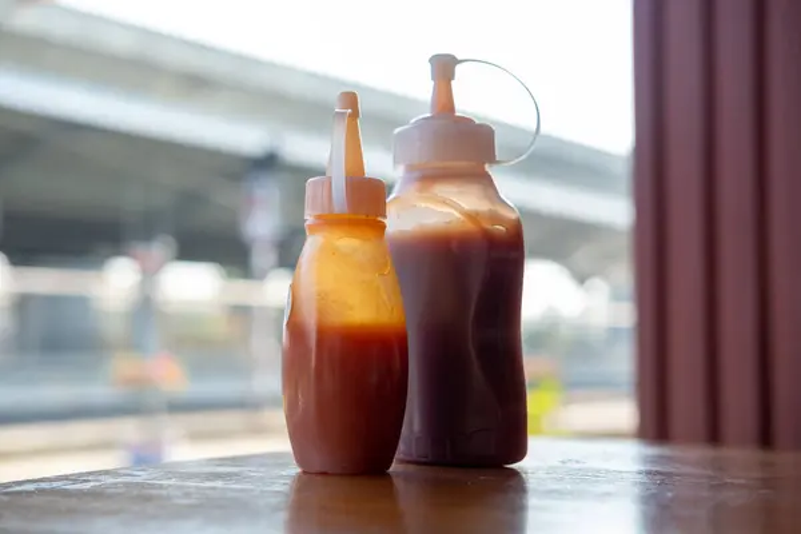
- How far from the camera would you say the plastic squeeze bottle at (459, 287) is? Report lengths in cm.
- Estimated at 77.2 cm.
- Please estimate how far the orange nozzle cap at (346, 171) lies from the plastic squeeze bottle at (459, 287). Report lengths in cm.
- They're about 8.0 cm apart.
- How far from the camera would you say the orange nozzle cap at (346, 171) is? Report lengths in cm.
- About 74.8 cm.
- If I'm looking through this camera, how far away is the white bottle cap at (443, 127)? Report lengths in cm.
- 78.9 cm.
